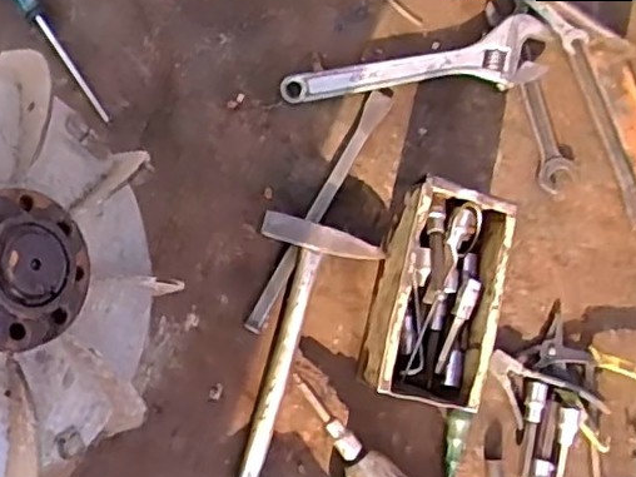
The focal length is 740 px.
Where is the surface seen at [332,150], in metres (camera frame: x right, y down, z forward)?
(0.015, -0.091, 0.766)

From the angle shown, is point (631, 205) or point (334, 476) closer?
point (334, 476)

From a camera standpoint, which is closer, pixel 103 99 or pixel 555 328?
pixel 103 99

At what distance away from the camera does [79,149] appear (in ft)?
1.394

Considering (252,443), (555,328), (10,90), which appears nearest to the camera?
(10,90)

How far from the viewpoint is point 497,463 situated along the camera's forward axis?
78.0cm

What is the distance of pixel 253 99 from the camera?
75.7cm

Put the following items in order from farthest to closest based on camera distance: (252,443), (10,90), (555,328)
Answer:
(555,328) → (252,443) → (10,90)

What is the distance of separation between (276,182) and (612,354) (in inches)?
15.72

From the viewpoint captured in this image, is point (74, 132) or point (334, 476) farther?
point (334, 476)

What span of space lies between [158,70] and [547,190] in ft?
1.416

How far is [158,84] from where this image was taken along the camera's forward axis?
2.407 ft

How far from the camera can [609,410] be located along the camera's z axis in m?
0.798

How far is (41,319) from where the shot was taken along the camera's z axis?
0.355m

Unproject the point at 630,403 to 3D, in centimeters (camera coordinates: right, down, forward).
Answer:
(33.8, 17.9, 82.4)

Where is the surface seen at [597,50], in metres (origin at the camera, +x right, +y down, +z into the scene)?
(0.303, -0.204, 0.821)

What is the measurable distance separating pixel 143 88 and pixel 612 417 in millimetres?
599

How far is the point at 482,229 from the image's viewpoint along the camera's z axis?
30.40 inches

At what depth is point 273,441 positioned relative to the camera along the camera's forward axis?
73.7 cm

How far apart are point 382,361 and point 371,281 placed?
0.105m

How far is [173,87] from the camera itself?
0.737m

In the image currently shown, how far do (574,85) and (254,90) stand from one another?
1.138 ft

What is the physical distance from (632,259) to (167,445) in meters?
0.537
